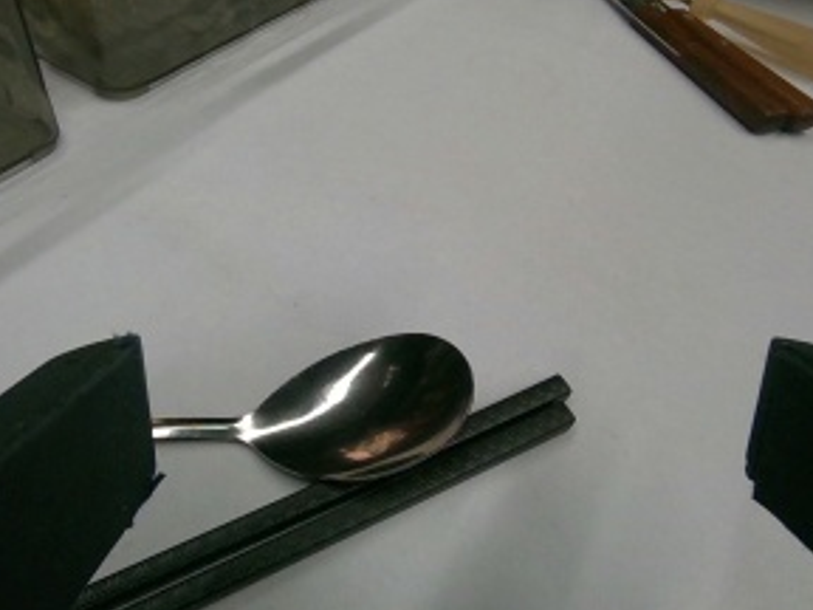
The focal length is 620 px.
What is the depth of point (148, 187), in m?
0.190
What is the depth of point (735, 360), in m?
0.181
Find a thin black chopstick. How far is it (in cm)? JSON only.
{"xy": [526, 419], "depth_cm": 15.3}
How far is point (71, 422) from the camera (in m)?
0.065
